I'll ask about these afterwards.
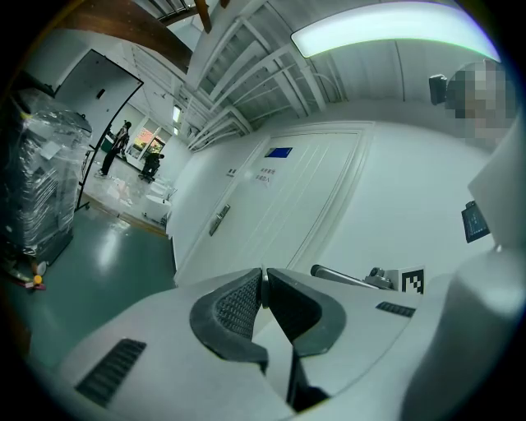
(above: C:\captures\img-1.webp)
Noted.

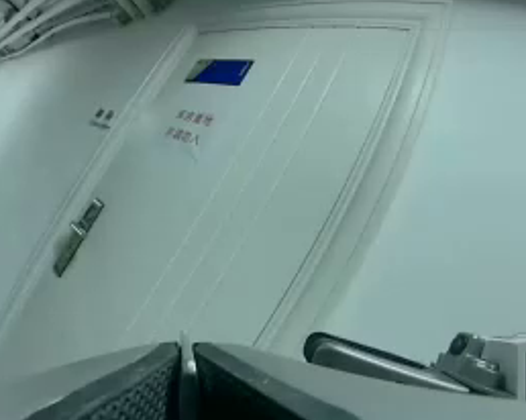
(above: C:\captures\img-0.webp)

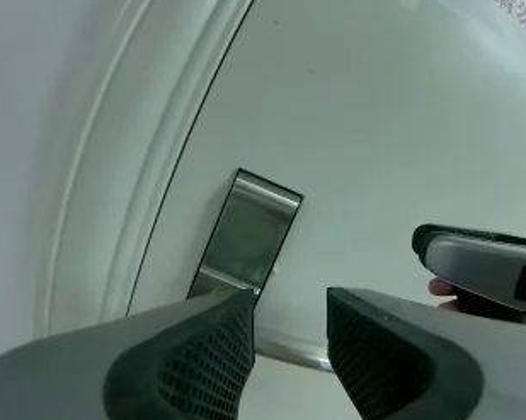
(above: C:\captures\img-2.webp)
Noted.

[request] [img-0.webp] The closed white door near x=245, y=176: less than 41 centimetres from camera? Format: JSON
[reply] {"value": false}
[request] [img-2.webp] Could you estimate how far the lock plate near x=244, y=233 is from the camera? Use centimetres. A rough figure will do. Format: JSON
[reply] {"value_cm": 25}
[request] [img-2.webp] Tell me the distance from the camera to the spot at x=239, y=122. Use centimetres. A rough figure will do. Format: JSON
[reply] {"value_cm": 24}
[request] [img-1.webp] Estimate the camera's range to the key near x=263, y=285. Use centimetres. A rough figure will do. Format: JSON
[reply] {"value_cm": 10}
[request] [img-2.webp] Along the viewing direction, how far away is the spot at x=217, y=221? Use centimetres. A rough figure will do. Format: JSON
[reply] {"value_cm": 26}
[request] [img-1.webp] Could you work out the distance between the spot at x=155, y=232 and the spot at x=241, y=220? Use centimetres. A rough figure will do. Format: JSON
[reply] {"value_cm": 209}
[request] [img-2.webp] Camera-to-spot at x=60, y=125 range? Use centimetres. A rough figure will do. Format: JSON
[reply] {"value_cm": 24}
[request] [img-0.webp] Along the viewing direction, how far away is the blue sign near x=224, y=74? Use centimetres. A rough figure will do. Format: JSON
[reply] {"value_cm": 107}
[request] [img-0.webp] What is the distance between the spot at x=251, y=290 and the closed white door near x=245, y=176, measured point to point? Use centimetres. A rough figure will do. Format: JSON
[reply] {"value_cm": 31}
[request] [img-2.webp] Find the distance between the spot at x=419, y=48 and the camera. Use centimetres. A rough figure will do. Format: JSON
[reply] {"value_cm": 21}
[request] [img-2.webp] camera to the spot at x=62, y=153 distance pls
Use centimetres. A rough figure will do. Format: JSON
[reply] {"value_cm": 24}
